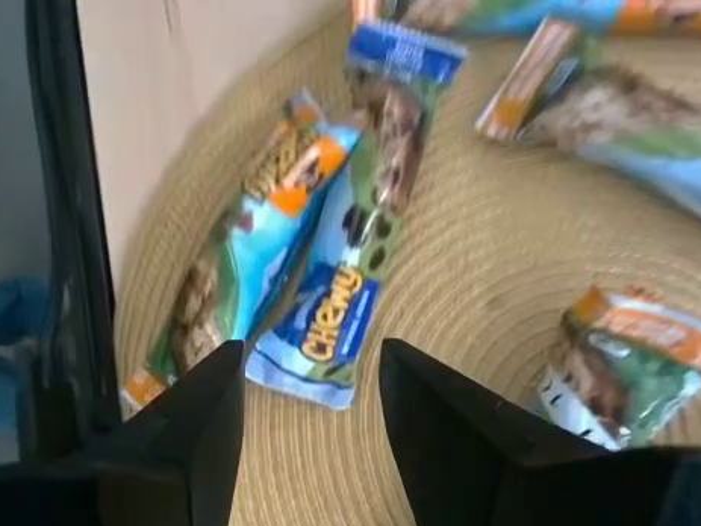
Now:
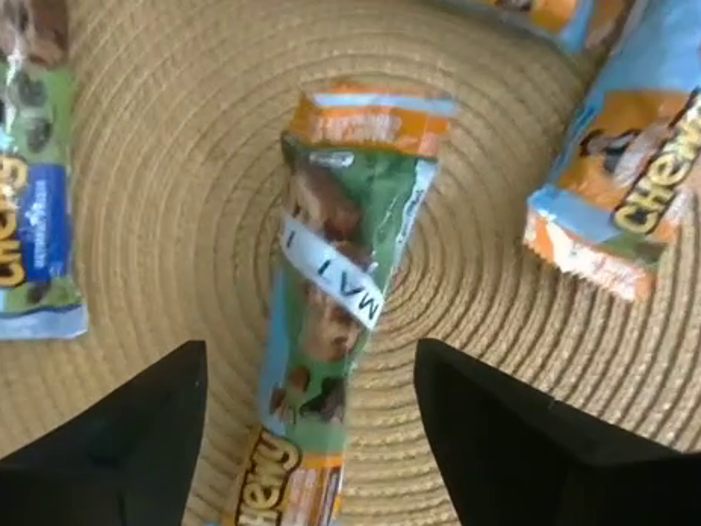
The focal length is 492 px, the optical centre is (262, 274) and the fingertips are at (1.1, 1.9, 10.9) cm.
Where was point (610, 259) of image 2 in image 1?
out of view
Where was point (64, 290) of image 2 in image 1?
[349, 374]
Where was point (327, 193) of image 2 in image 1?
[600, 373]
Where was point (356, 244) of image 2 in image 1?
[617, 423]
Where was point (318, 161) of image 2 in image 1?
[597, 344]
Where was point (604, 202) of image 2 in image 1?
out of view
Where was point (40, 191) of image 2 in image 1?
[363, 298]
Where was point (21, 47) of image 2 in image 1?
[388, 198]
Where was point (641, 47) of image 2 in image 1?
out of view
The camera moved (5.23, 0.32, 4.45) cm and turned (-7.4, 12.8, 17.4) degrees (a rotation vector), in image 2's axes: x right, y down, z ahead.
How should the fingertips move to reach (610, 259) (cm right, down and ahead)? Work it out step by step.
Same point in image 1: out of view, so can't triangulate
Depth by eye ≈ 12.3 cm
Right of the camera = (x - centre x) * depth / focal length = (610 - 262) * 12.3 / 492 = 8.7 cm
Down from the camera = (y - centre y) * depth / focal length = (259 - 274) * 12.3 / 492 = -0.4 cm
Offset = (right, down, depth) - fingertips = (8.7, -0.4, 12.3) - (1.1, 1.9, 10.9) = (7.6, -2.3, 1.4) cm
Between the fingers? no
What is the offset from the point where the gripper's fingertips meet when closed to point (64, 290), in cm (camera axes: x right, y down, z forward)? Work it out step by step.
Same point in image 1: (349, 374)
Lens distortion: small
Without the rotation = (349, 374) rotated by (7.4, -12.8, -17.4) degrees = (255, 296)
Disparity in x = 255 - 64 = 191 px
Pixels from centre = 255 - 262 = -7 px
Depth = (focal length * move right - pixels from centre * move ahead) / disparity = (492 * 5.23 - (-7) * 4.45) / 191 = (2573.16 - (-31.15)) / 191 = 2604.31 / 191 = 13.6 cm
Right of the camera = (x - centre x) * depth / focal length = (64 - 262) * 13.6 / 492 = -5.5 cm
Down from the camera = (y - centre y) * depth / focal length = (290 - 274) * 13.6 / 492 = 0.4 cm
Offset = (right, down, depth) - fingertips = (-5.5, 0.4, 13.6) - (1.1, 1.9, 10.9) = (-6.6, -1.5, 2.7) cm
Between the fingers? no
